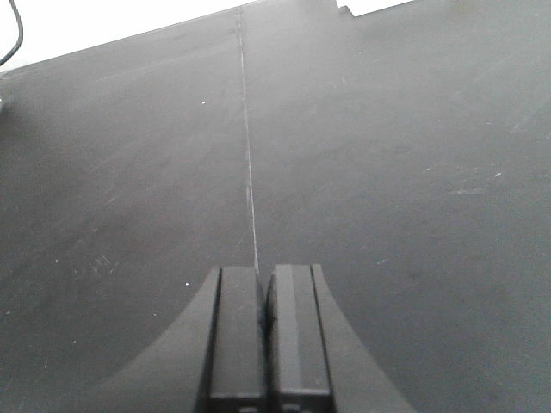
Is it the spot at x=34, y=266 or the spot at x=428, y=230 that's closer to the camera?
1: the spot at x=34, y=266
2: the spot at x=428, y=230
2

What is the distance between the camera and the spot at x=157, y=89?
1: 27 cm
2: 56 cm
2

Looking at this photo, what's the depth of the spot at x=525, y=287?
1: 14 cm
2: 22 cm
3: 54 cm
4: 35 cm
2

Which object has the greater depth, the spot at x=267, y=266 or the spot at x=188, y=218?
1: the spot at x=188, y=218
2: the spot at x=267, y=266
1

